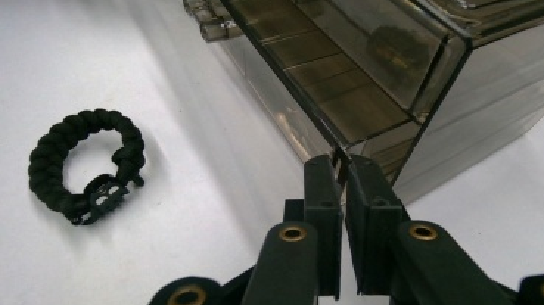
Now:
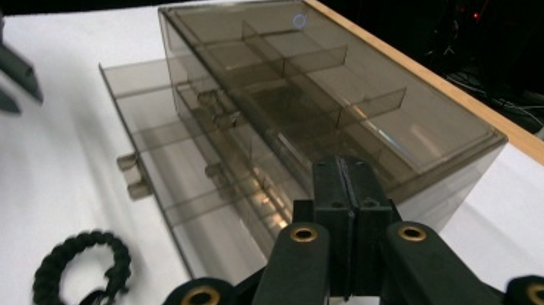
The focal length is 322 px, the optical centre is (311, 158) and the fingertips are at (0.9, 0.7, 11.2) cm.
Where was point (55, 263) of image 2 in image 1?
[53, 146]
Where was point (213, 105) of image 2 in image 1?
out of view
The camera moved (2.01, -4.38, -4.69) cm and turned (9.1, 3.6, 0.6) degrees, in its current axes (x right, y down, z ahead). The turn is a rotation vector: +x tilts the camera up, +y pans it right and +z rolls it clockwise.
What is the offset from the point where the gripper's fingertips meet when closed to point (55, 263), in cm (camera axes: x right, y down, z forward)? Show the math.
Same point in image 1: (53, 146)
Lens distortion: small
Corrected for the turn = (53, 146) rotated by (-9.1, -3.6, -0.6) degrees = (16, 201)
Shift in y = 201 - 263 = -62 px
Pixels from centre = 201 - 158 = 43 px
Depth = (focal length × move down - pixels from centre × move ahead) / shift = (322 × (-4.38) - 43 × (-4.69)) / (-62) = (-1410.36 - (-201.67)) / (-62) = -1208.69 / (-62) = 19.5 cm
Right of the camera ≈ -15.7 cm
Down from the camera ≈ 6.4 cm
From the fingertips = (right, down, depth) - fingertips = (-15.7, 6.4, 19.5) - (0.9, 0.7, 11.2) = (-16.6, 5.7, 8.3) cm
Between the fingers? no
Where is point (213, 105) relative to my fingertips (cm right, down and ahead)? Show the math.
Same point in image 1: out of view, so can't triangulate
Estimated depth ≈ 20.6 cm
Right of the camera = (x - centre x) × depth / focal length = (213 - 311) × 20.6 / 322 = -6.3 cm
Down from the camera = (y - centre y) × depth / focal length = (105 - 158) × 20.6 / 322 = -3.4 cm
From the fingertips = (right, down, depth) - fingertips = (-6.3, -3.4, 20.6) - (0.9, 0.7, 11.2) = (-7.2, -4.1, 9.4) cm
Between the fingers? no
